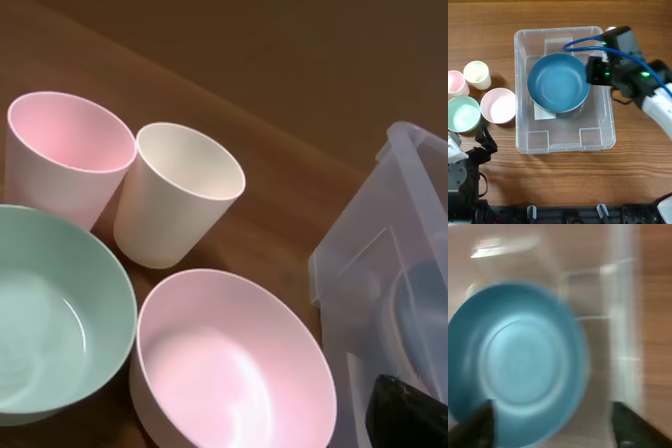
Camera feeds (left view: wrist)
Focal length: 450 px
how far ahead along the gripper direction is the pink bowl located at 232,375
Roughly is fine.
0.14 meters
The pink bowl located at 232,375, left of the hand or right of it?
Right
